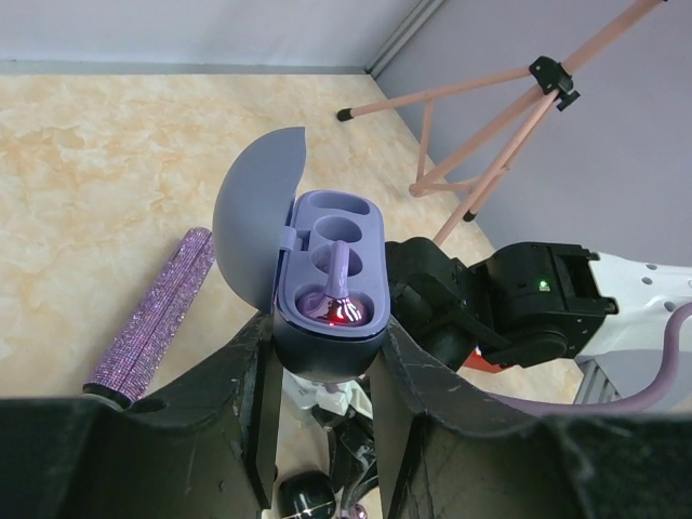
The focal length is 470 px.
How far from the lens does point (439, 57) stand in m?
0.911

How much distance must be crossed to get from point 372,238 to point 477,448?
8.4cm

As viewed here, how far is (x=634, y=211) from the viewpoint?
80.5 cm

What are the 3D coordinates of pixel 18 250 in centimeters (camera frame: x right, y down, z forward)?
(-26.5, -0.7, 36.3)

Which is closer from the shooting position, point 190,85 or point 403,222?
point 190,85

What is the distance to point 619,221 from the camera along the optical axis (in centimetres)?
82.1

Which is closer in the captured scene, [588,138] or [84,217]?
[84,217]

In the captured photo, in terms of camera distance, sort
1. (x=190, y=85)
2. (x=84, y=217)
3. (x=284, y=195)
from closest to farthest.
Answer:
(x=284, y=195) < (x=84, y=217) < (x=190, y=85)

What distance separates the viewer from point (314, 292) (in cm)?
10.9

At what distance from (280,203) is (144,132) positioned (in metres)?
0.459

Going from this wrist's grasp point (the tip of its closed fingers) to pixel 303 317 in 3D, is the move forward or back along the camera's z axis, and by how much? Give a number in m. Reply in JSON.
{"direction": "back", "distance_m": 0.047}

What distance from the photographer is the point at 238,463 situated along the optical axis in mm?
62

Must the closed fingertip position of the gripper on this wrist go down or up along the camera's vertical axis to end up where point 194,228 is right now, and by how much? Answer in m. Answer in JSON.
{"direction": "up", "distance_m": 0.049}

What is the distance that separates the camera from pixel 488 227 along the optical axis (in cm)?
95.1

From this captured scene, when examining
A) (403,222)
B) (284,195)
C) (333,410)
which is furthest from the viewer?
(403,222)

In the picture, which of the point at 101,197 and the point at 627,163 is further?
the point at 627,163

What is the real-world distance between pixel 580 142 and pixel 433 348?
2.042 ft

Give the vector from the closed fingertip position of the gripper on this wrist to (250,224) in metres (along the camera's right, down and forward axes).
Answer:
(-0.016, -0.028, -0.037)

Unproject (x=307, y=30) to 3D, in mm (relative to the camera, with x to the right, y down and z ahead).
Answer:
(-63, -369, 748)

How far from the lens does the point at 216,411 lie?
68mm

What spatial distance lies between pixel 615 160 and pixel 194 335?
73.5 centimetres

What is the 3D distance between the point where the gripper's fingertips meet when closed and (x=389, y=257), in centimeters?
19.8

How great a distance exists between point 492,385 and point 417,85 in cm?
60.0

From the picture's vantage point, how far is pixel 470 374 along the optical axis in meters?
0.659

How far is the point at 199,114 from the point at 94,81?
0.122 m

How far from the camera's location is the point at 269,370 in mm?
92

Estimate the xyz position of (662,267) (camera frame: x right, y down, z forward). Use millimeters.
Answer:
(235, 6, 356)
